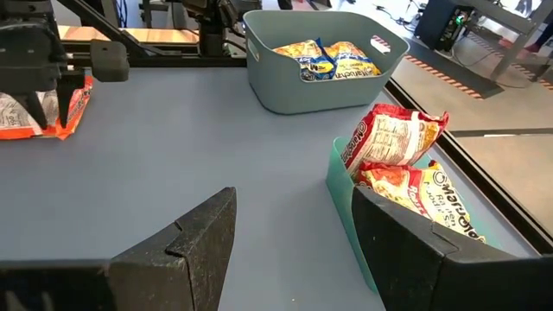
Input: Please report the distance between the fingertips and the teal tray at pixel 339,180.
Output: approximately 254 mm
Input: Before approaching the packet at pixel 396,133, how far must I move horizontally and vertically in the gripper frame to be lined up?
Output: 127 mm to the right, 35 mm down
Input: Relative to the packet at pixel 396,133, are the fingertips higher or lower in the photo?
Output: lower
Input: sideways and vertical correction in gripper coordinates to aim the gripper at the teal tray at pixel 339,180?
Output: 67 mm to the right, 98 mm down
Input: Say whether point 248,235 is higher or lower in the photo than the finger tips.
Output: lower
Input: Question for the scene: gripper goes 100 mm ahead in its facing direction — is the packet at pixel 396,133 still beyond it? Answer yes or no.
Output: yes
